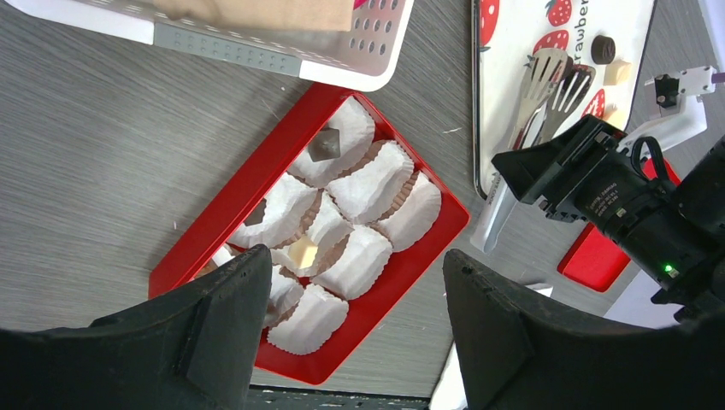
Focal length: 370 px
Would you say the spot at x=174, y=79 sits under 0.22 metres away from the camera?

No

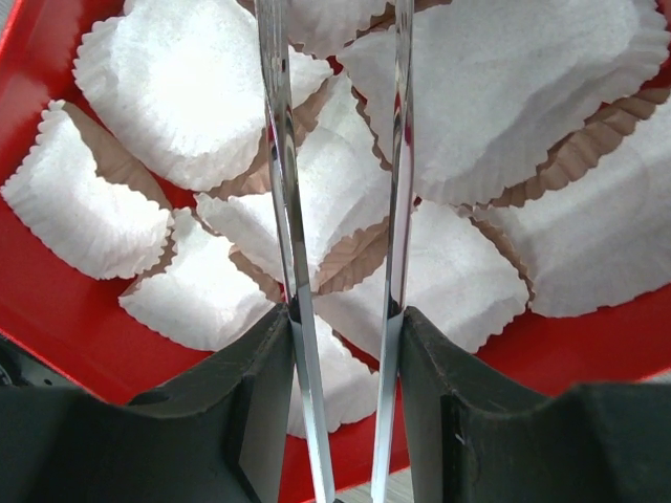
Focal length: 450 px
Would you say the spot at x=412, y=240 sits under 0.43 metres away from the camera?

Yes

